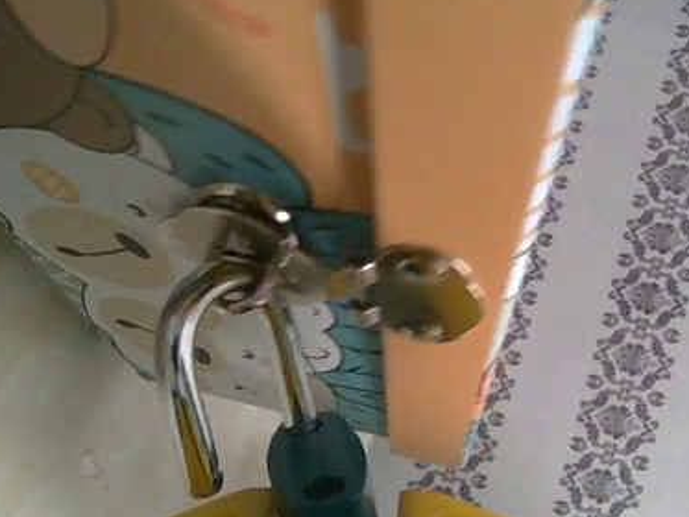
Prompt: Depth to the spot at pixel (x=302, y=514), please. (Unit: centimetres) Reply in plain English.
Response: 8 cm.

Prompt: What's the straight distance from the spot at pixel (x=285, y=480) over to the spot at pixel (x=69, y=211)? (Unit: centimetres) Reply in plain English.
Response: The distance is about 4 cm.

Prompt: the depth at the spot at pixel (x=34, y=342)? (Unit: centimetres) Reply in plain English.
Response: Roughly 14 cm.

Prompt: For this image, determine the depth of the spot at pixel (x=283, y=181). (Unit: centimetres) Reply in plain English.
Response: I'd say 7 cm.

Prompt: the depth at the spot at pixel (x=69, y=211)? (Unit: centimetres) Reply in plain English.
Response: 8 cm.

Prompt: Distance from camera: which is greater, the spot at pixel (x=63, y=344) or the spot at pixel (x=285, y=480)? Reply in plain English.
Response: The spot at pixel (x=63, y=344) is the more distant one.

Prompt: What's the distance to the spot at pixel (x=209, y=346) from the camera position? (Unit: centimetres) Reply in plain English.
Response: Around 12 cm.

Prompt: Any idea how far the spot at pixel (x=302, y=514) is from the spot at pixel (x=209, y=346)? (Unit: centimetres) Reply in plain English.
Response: They're about 5 cm apart.

